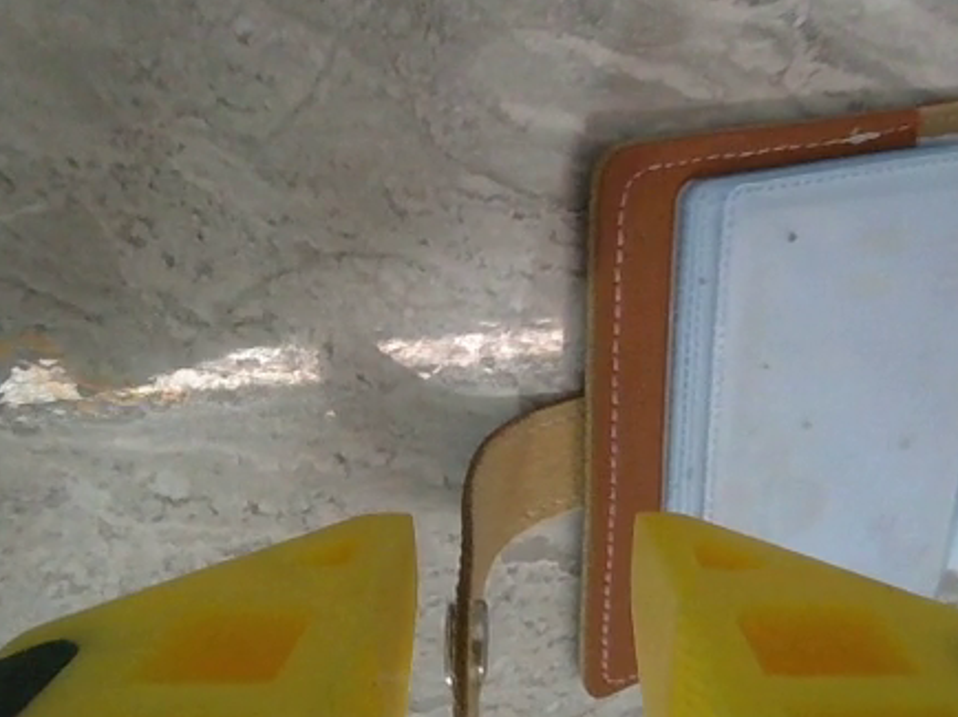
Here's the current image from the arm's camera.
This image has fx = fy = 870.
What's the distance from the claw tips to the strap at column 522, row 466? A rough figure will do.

I'd put it at 4 cm.

